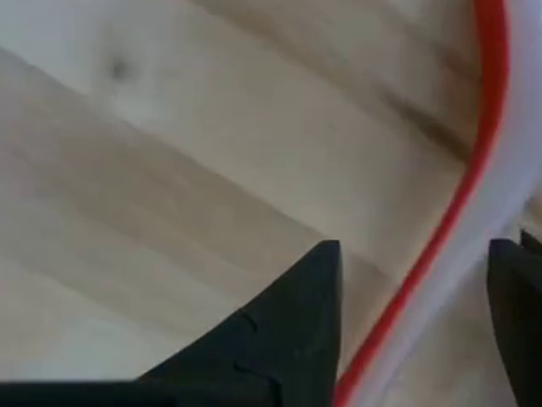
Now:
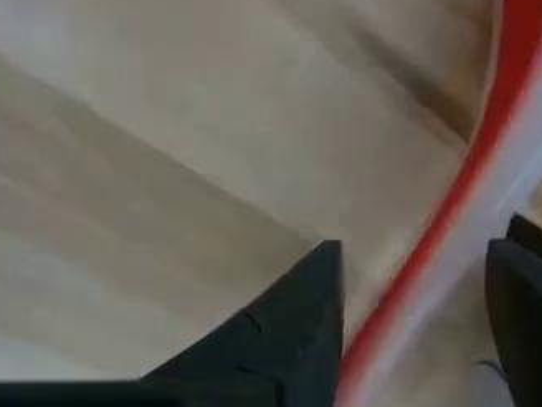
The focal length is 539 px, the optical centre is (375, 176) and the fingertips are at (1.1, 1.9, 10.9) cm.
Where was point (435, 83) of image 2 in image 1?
[444, 126]
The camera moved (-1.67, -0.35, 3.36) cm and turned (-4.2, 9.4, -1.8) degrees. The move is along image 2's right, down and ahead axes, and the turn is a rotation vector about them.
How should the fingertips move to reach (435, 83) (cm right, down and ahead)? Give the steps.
Same point in image 1: (444, 126)
Lens distortion: small
Without the rotation = (444, 126) rotated by (4.2, -9.4, 1.8) degrees = (358, 87)
Disparity in x = 358 - 435 = -77 px
Pixels from centre = 358 - 375 = -17 px
Depth = (focal length * move right - pixels from centre * move ahead) / disparity = (539 * (-1.67) - (-17) * 3.36) / (-77) = (-900.13 - (-57.12)) / (-77) = -843.01 / (-77) = 10.9 cm
Right of the camera = (x - centre x) * depth / focal length = (435 - 375) * 10.9 / 539 = 1.2 cm
Down from the camera = (y - centre y) * depth / focal length = (83 - 176) * 10.9 / 539 = -1.9 cm
Offset = (right, down, depth) - fingertips = (1.2, -1.9, 10.9) - (1.1, 1.9, 10.9) = (0.1, -3.8, 0.0) cm
Would the fingertips close on that exact spot? no
